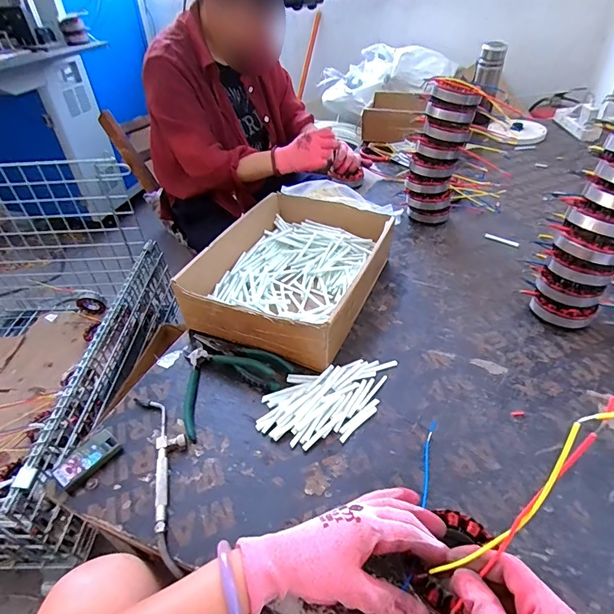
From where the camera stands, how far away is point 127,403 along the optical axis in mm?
512

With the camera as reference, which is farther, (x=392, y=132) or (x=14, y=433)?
(x=392, y=132)

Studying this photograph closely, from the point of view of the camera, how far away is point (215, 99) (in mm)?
929

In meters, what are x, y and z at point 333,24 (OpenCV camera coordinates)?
(0.113, -1.194, 1.700)

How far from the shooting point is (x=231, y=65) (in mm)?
949

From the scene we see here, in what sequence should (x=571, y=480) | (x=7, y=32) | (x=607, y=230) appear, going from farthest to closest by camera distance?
(x=7, y=32)
(x=607, y=230)
(x=571, y=480)

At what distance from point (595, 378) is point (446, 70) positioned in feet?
4.063

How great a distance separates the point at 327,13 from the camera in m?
1.696

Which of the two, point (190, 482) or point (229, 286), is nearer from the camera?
point (190, 482)

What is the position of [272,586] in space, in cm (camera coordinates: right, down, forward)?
(-2.6, 21.3, 30.6)

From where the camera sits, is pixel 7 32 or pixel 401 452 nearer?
pixel 401 452

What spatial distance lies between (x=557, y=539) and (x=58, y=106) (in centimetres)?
194.4

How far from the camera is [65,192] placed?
1095mm

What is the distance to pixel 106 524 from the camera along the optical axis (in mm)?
409

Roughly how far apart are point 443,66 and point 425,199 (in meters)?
0.857

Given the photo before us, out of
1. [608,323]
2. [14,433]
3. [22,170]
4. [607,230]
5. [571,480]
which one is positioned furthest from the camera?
[22,170]

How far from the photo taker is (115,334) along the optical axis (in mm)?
972

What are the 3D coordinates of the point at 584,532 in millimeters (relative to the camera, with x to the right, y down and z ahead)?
(267, 216, 386)

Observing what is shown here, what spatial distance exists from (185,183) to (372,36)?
47.30 inches

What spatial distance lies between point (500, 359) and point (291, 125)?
2.857ft

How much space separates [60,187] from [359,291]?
3.082 ft

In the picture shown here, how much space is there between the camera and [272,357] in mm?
561

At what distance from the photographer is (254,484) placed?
43.3 centimetres
